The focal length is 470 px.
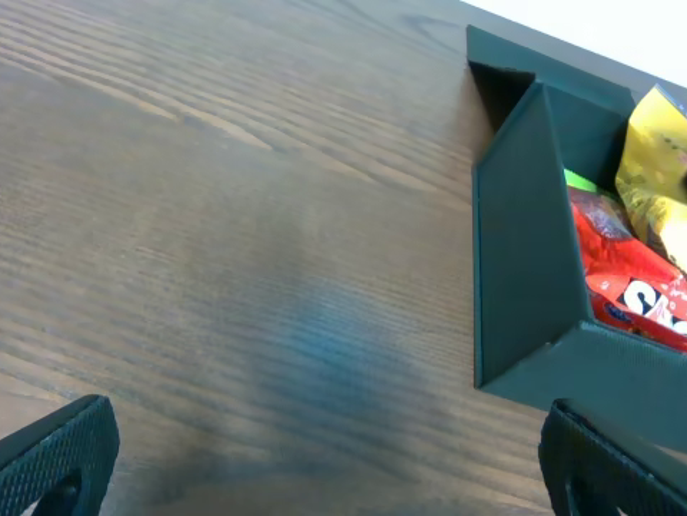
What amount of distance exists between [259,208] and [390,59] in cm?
22.3

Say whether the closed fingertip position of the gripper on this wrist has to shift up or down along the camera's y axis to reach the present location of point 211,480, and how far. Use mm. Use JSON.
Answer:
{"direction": "down", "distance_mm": 54}

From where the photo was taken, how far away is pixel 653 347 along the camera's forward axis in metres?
0.19

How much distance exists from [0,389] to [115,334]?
0.150ft

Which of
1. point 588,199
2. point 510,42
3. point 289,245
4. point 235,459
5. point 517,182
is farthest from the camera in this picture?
point 510,42

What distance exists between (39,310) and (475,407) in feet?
0.69

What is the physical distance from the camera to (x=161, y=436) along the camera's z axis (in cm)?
18.5

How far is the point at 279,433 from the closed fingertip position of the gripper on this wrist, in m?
0.12

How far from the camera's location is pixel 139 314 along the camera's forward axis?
0.690 feet

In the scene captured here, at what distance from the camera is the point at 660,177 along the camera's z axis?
11.33 inches

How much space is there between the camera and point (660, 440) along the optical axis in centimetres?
25.6

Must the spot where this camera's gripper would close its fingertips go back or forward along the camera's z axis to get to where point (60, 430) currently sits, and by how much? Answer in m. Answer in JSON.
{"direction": "back", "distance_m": 0.020}

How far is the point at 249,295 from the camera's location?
0.766 feet

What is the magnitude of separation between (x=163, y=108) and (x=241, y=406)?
19.6 centimetres

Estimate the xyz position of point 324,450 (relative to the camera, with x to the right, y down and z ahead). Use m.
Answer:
(-0.009, 0.084, 0.202)

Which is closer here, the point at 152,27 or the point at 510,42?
the point at 152,27

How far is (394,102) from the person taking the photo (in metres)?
0.37

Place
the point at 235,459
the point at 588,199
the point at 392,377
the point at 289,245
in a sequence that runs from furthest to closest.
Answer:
the point at 588,199 > the point at 289,245 > the point at 392,377 > the point at 235,459

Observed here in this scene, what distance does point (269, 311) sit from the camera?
0.762 feet

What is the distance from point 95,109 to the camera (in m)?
0.27

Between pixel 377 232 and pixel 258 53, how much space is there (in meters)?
0.18

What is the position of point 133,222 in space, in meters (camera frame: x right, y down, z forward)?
(-0.109, -0.018, 0.236)

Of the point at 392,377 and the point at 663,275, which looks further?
the point at 663,275

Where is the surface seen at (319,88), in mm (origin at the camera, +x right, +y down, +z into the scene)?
(-18, -129, 354)

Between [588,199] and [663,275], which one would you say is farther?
[588,199]

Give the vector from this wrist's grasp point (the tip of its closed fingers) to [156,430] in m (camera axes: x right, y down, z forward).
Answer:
(-0.072, 0.036, 0.090)

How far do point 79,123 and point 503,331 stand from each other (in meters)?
0.26
